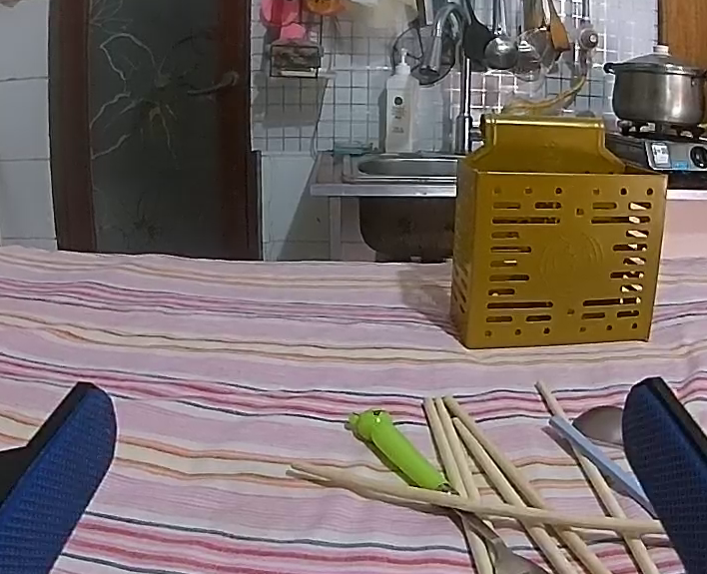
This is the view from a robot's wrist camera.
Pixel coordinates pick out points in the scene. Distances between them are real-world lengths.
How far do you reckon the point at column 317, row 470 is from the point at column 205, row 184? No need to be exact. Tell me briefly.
Looks like 1.6 m.
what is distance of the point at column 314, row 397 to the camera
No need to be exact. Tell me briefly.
That's 0.4 m.
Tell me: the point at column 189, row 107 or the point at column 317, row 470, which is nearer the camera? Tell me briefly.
It's the point at column 317, row 470.
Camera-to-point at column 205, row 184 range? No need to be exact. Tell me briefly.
Estimated at 1.7 m.
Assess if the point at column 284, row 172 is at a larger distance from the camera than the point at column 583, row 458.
yes
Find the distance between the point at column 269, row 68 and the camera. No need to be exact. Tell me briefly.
About 1.5 m from the camera.
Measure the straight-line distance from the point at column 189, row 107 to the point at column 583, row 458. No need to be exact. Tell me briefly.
Straight line: 1.6 m.
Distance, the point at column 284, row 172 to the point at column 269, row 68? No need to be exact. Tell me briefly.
Roughly 0.3 m in a straight line.
